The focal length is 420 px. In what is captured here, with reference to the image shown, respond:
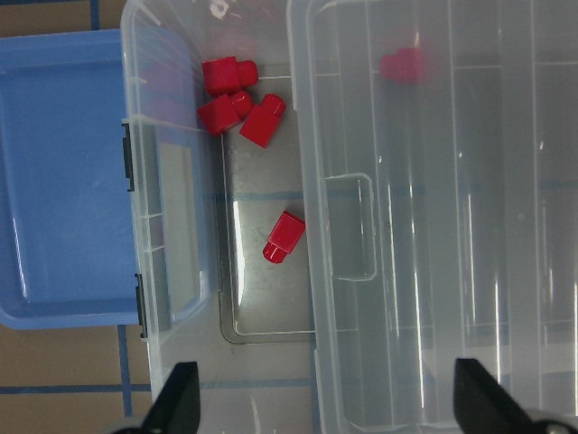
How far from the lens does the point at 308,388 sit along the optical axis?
20.55 inches

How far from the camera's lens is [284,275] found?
50.8cm

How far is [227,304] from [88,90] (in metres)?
0.299

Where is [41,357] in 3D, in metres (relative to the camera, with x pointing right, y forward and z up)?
(-0.312, 0.522, -0.173)

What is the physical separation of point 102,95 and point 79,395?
1.219 feet

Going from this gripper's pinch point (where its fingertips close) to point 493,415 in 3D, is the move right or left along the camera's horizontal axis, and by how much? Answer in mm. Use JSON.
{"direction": "right", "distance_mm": 43}

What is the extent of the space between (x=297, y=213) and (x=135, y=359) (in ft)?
0.888

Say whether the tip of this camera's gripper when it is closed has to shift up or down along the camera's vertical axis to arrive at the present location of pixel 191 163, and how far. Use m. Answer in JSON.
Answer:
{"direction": "up", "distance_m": 0.114}

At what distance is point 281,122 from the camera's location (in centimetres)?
48.4

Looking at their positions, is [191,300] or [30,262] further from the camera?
[30,262]

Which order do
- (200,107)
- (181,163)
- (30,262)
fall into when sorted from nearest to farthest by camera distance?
1. (181,163)
2. (200,107)
3. (30,262)

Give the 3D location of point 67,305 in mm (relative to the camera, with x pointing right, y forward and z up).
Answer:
(-272, 508, -105)

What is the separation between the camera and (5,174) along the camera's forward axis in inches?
19.55

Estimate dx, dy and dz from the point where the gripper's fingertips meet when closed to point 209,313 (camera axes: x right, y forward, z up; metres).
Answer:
(-0.105, 0.316, -0.050)

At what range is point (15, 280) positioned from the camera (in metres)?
0.504

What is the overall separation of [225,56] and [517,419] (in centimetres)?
43.1

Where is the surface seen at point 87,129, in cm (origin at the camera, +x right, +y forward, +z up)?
(-23.9, 49.0, 10.4)

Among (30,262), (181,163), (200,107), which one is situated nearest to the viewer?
(181,163)

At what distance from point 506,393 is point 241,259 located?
40.4 centimetres

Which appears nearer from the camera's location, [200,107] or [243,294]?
[200,107]

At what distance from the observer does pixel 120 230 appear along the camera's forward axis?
502 millimetres

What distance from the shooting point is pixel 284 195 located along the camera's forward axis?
0.497m

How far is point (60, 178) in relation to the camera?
49.7cm

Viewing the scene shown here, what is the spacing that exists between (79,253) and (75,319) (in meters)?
0.078

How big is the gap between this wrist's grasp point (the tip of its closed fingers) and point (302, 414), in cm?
41.1

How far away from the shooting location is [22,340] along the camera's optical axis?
0.520 metres

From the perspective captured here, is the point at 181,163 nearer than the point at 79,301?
Yes
